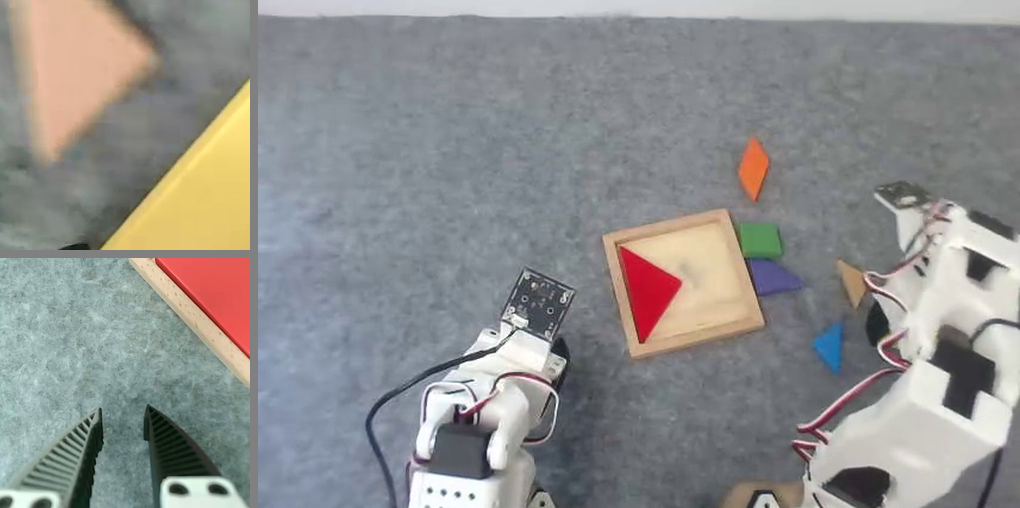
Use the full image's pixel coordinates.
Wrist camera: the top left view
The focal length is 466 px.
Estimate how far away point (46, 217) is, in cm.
11.7
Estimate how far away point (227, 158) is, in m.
0.102
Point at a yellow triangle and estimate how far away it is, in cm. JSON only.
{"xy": [206, 247], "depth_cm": 11.1}
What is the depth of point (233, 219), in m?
0.107
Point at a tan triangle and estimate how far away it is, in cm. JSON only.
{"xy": [66, 73], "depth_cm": 9.7}
